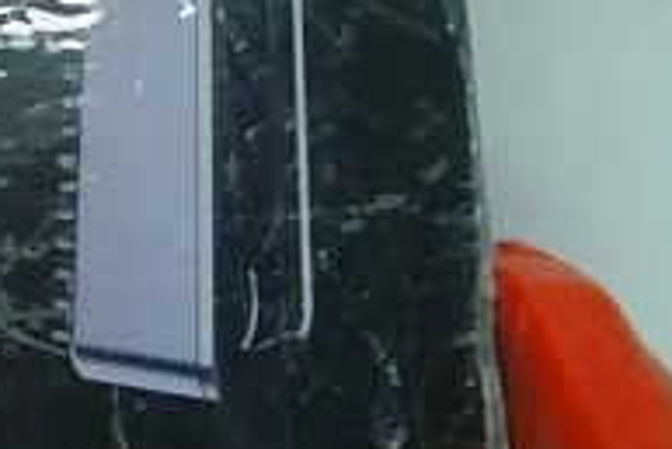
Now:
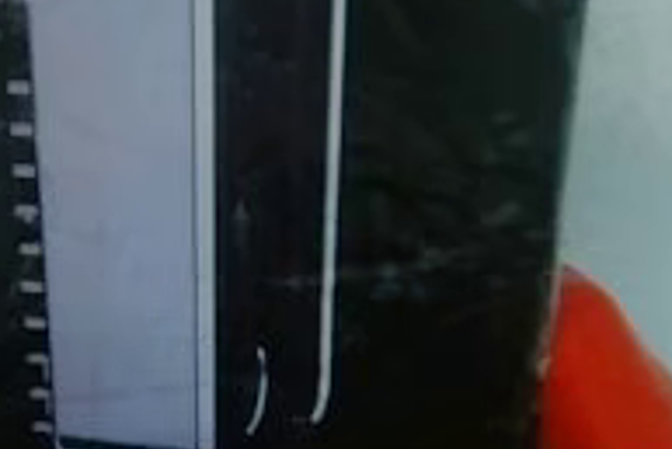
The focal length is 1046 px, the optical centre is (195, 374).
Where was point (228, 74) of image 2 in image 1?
moved
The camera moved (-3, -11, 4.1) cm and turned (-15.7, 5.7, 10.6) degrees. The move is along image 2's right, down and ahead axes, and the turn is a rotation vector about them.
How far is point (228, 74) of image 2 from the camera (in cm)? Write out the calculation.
Match in image 1: it moved, so can't triangulate
Depth: about 8.4 cm
